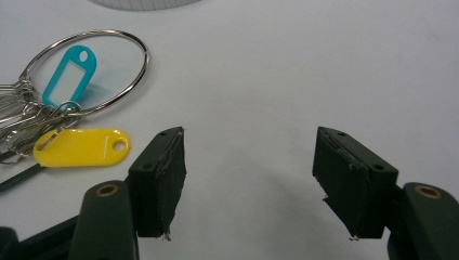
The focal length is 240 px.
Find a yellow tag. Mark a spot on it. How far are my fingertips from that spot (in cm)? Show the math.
Where the fingertips would meet: at (247, 143), depth ≈ 11.2 cm
Yellow tag: at (81, 147), depth ≈ 12.9 cm
Forward = object depth - fingertip depth = 12.9 - 11.2 = 1.7 cm
Right of the fingertips ≈ -9.0 cm
Down from the fingertips ≈ 0.3 cm
Total distance = sqrt(forward^2 + right^2 + down^2) = sqrt(1.7^2 + (-9.0)^2 + 0.3^2) = 9.2 cm
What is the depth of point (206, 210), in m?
0.12
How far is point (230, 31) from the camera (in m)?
0.19
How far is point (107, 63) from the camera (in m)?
0.17
